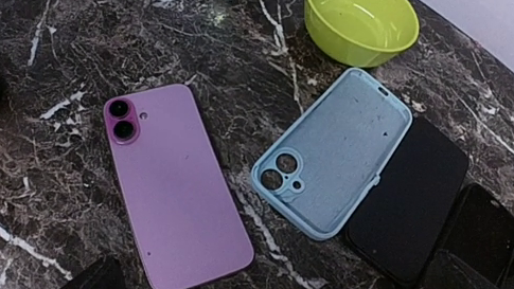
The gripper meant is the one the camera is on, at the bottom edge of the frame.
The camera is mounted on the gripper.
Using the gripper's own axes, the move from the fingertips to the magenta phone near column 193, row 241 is 0.05 m left, 0.09 m down and 0.09 m forward.
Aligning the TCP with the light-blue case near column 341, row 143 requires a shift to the right.
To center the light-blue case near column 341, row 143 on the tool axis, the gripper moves 0.05 m right and 0.07 m down.
